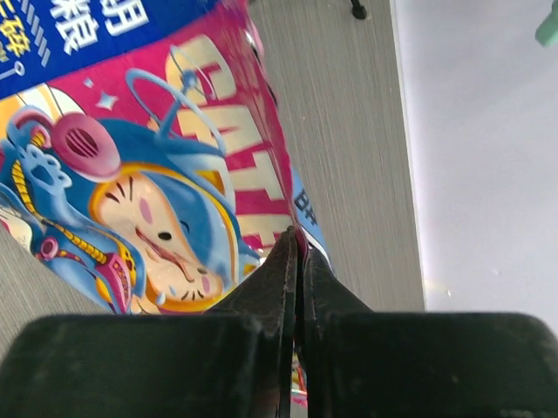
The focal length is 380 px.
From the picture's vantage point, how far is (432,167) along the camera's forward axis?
569 millimetres

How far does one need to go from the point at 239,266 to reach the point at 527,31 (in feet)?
1.496

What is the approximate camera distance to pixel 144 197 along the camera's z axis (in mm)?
169

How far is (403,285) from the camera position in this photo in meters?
0.605

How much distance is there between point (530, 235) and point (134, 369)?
564 mm

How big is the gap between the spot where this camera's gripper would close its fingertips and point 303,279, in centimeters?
4.5

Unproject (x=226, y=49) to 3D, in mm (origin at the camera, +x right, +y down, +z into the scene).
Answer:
(-18, -57, 136)

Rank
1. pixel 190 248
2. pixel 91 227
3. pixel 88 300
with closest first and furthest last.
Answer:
pixel 190 248, pixel 91 227, pixel 88 300

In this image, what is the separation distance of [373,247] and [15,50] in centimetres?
48.2

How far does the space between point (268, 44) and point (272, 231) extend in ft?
1.085

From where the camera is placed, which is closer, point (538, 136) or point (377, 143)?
point (538, 136)

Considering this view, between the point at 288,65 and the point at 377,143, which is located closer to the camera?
the point at 288,65

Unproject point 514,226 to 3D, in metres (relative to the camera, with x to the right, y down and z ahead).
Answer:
(0.323, 0.024, 0.489)

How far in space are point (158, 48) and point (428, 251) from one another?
58.1 centimetres

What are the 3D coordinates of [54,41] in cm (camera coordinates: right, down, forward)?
(-8.7, -6.5, 15.3)

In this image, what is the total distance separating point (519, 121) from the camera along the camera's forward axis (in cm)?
44.6

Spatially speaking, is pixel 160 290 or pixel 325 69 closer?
pixel 160 290

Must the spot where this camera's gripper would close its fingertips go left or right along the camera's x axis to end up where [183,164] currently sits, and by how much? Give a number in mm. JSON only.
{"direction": "left", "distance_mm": 48}

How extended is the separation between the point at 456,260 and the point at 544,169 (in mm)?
202

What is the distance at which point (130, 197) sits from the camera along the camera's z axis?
0.563 feet

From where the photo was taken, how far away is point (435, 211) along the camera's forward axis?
586 mm

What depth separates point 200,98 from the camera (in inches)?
5.58

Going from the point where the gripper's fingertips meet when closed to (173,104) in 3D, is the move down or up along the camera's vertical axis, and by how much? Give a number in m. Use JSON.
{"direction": "up", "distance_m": 0.057}

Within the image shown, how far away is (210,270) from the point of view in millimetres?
172

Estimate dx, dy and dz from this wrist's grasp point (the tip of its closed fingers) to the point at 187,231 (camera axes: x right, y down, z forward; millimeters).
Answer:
(-49, -8, 18)

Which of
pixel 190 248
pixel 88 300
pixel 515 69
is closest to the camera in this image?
pixel 190 248

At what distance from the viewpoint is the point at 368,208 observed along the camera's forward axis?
538 mm
